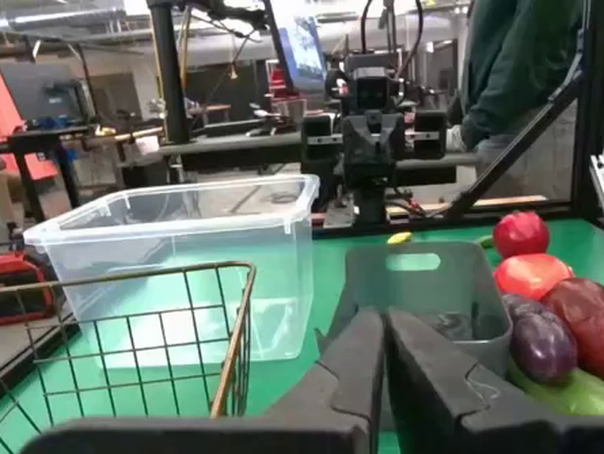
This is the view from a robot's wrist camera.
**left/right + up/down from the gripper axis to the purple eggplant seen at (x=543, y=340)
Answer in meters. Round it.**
Right 0.12 meters, down 0.10 meters.

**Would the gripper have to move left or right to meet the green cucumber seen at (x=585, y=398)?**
Right.

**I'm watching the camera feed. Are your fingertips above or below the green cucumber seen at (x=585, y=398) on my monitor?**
Above.

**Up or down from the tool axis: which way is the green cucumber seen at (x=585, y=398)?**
Down.

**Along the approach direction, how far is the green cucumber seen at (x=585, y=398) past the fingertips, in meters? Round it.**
0.13 meters.

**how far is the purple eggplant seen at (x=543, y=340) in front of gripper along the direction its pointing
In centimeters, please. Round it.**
16 centimeters.

